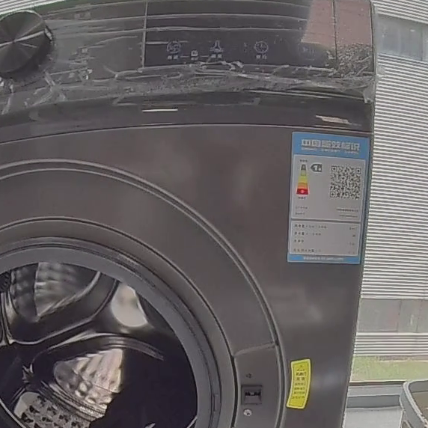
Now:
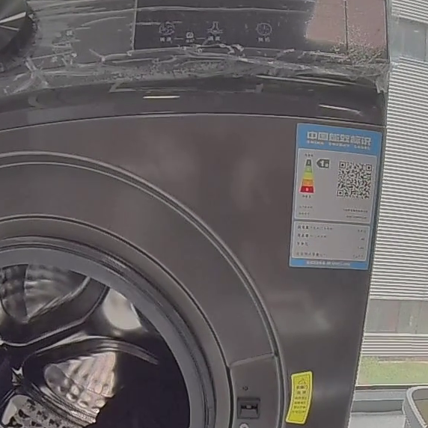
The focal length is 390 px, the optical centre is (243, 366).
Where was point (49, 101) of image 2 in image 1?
[64, 113]
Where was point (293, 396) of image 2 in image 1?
[293, 382]
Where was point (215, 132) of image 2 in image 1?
[219, 141]
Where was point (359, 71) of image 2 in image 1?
[347, 84]
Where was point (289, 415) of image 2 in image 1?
[290, 401]
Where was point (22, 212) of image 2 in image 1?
[41, 214]
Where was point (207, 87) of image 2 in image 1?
[211, 100]
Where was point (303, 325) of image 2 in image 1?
[300, 317]
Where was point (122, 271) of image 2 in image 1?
[133, 268]
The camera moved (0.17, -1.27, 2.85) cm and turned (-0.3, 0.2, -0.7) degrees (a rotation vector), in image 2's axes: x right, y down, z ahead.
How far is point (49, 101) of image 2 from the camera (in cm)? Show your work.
In image 1: (64, 113)
Lens distortion: too large to triangulate
Depth by eye ≈ 23.4 cm
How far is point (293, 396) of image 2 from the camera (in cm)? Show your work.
In image 1: (293, 382)
Lens distortion: small
Without the rotation = (293, 382) rotated by (0.3, -0.2, 0.7) degrees = (291, 381)
Parallax in y = 381 - 396 = -15 px
Pixels from centre = 381 - 366 = 15 px
Depth = (focal length × move down - pixels from centre × move ahead) / parallax = (390 × (-1.27) - 15 × 2.85) / (-15) = (-495.3 - 42.75) / (-15) = -538.05 / (-15) = 35.9 cm
